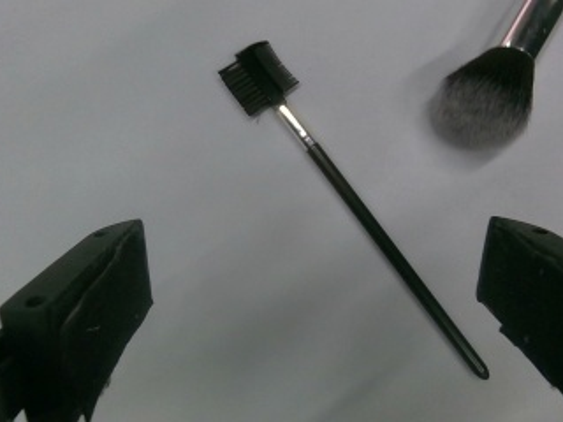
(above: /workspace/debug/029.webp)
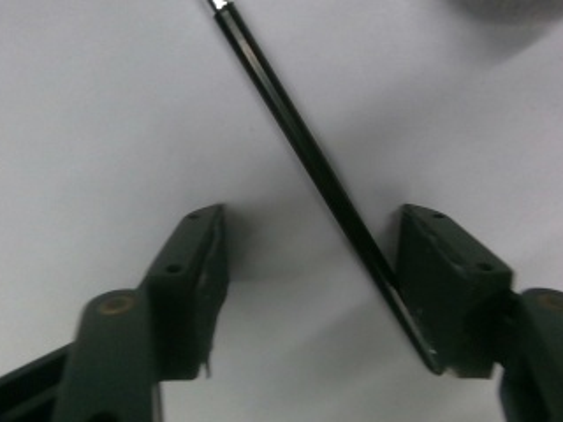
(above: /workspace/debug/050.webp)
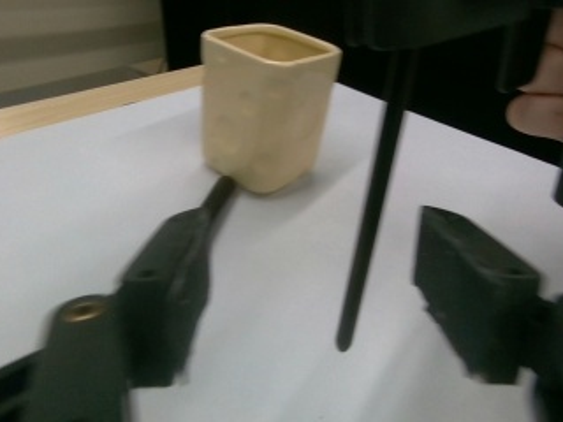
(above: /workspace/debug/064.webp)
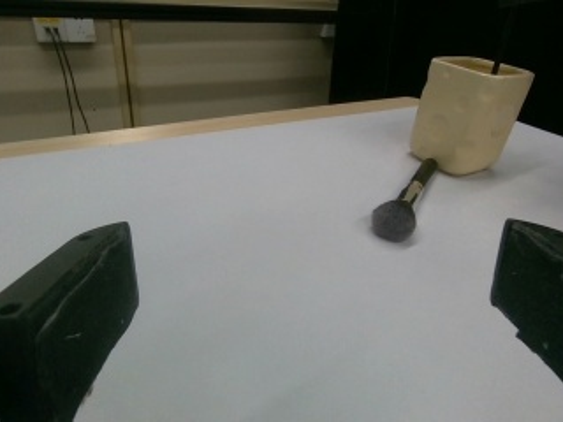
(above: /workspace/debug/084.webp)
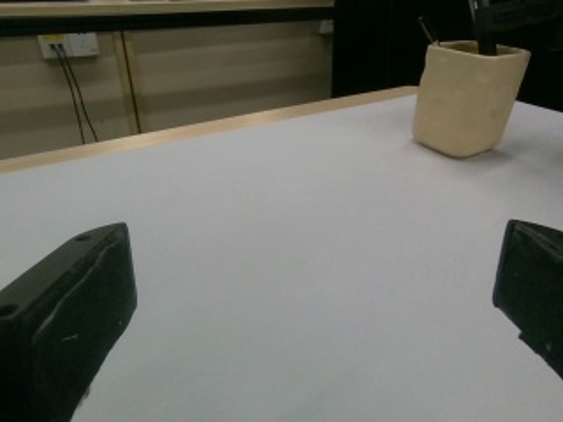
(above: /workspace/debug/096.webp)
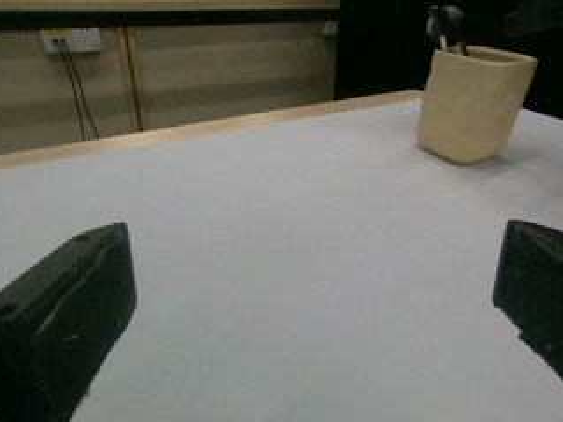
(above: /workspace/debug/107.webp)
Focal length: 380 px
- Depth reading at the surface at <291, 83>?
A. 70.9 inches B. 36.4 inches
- A
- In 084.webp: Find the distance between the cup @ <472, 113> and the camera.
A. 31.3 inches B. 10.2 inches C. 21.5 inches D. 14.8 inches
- D
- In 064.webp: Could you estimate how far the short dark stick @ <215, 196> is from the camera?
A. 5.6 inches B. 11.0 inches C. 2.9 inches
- B
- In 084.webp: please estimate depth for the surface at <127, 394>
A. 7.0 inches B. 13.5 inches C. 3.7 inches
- A
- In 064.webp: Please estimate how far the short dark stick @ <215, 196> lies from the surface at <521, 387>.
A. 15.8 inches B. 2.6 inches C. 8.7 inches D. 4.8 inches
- C
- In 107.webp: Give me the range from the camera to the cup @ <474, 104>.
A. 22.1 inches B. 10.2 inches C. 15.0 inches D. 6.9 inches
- C
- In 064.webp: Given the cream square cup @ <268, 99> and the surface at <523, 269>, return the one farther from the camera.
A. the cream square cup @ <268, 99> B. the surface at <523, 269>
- A
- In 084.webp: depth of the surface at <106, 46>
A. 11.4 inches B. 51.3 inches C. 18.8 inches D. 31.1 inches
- B
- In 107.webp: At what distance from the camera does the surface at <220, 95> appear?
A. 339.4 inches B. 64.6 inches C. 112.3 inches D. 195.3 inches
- B
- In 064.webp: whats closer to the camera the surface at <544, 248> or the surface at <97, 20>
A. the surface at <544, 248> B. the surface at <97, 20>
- A
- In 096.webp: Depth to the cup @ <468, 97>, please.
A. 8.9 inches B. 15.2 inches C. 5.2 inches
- B
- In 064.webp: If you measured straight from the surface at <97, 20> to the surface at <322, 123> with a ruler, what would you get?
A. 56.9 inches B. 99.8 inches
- A
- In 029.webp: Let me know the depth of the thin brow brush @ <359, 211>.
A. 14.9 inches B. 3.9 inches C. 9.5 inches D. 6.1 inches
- D
